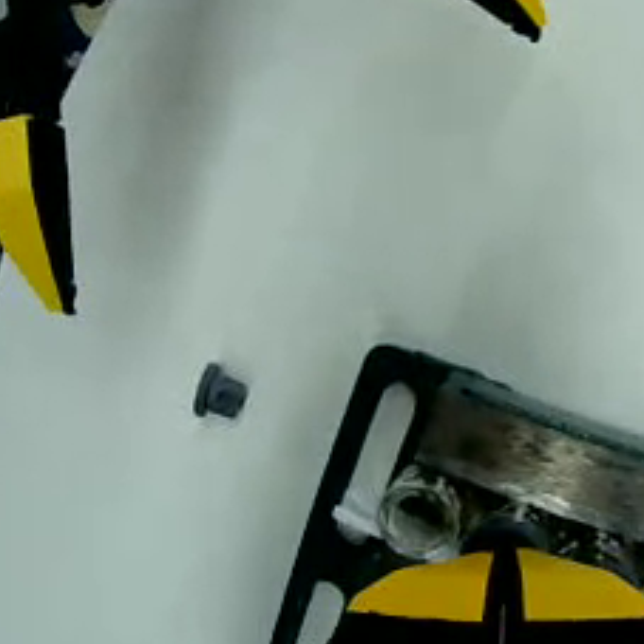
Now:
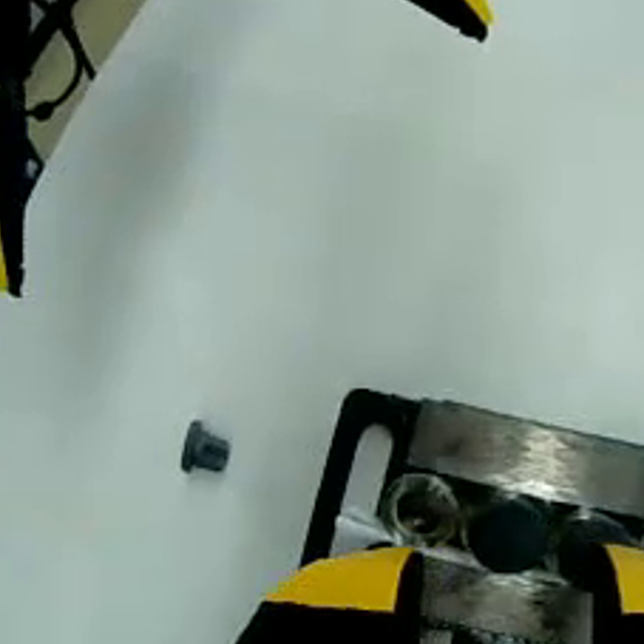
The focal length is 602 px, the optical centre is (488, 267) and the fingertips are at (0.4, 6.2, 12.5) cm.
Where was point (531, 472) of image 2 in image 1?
[549, 485]
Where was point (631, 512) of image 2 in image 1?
out of view
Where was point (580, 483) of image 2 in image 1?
[600, 503]
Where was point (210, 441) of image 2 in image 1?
[225, 386]
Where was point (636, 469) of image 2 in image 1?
out of view
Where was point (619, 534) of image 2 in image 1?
[622, 563]
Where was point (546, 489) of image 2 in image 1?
[562, 505]
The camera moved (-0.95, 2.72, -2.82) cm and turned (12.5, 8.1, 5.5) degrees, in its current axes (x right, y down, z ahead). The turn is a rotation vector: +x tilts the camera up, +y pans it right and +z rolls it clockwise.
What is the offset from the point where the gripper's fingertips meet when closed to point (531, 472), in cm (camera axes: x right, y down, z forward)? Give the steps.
Same point in image 1: (549, 485)
Lens distortion: small
Without the rotation = (549, 485) rotated by (-12.5, -8.1, -5.5) degrees = (495, 643)
Shift in y = 643 − 472 = 171 px
Pixels from centre = 643 − 267 = 376 px
Depth = (focal length × move down − pixels from centre × move ahead) / shift = (602 × 2.72 − 376 × (-2.82)) / 171 = (1637.44 − (-1060.32)) / 171 = 2697.76 / 171 = 15.8 cm
Right of the camera ≈ 1.2 cm
Down from the camera ≈ 5.6 cm
Offset = (right, down, depth) − fingertips = (1.2, 5.6, 15.8) − (0.4, 6.2, 12.5) = (0.8, -0.6, 3.3) cm
Would closing now pinch that exact spot? no
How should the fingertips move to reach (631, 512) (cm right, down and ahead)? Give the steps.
Same point in image 1: out of view, so can't triangulate
Estimated depth ≈ 15.0 cm
Right of the camera ≈ 3.8 cm
Down from the camera ≈ 6.6 cm
Offset = (right, down, depth) − fingertips = (3.8, 6.6, 15.0) − (0.4, 6.2, 12.5) = (3.4, 0.4, 2.5) cm
Would closing now pinch that exact spot? no
